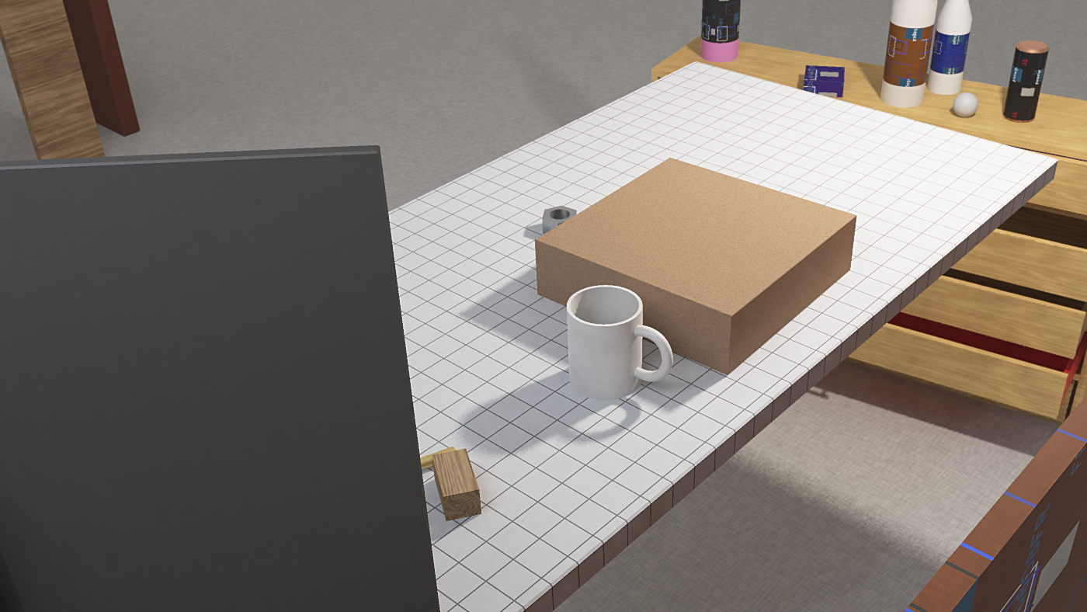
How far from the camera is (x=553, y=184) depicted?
1.453 metres

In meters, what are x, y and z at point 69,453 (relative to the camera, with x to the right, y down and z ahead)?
(-0.252, 0.079, 0.612)

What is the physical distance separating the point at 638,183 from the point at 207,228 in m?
0.808

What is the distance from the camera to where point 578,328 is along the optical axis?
1046 mm

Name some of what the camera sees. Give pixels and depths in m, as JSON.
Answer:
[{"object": "block", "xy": [456, 485], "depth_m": 0.946}]

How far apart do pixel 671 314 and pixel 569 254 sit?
0.130 meters

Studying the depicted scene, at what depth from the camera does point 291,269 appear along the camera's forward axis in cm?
55.2

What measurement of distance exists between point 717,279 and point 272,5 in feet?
12.478

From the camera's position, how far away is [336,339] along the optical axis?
1.883ft

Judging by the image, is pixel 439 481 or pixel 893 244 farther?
pixel 893 244

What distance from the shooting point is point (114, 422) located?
0.601 m

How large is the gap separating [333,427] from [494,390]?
0.497 metres

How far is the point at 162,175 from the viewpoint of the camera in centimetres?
52.4

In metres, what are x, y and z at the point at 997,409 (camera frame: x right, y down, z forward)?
(0.882, 0.201, 2.237)

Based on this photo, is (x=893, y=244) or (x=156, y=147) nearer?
(x=893, y=244)

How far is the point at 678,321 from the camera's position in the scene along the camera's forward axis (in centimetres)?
111.2

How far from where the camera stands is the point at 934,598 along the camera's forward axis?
0.654 m
